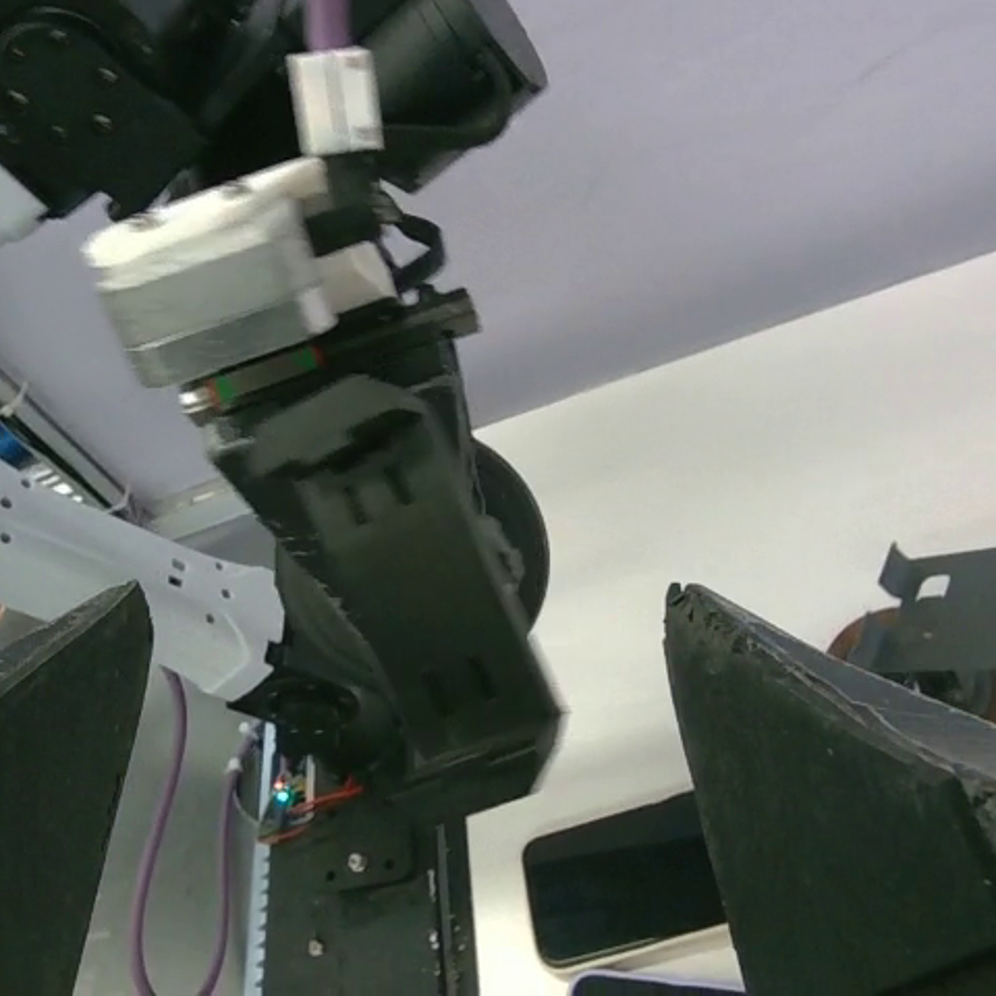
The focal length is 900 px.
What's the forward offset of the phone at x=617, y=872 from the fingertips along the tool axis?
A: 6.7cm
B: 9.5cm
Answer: A: 6.7cm
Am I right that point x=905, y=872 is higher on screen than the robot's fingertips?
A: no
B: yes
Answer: A: no
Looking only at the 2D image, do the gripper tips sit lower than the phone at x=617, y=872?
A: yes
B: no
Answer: B: no
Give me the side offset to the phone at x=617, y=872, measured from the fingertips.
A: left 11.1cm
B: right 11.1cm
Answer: B: right 11.1cm
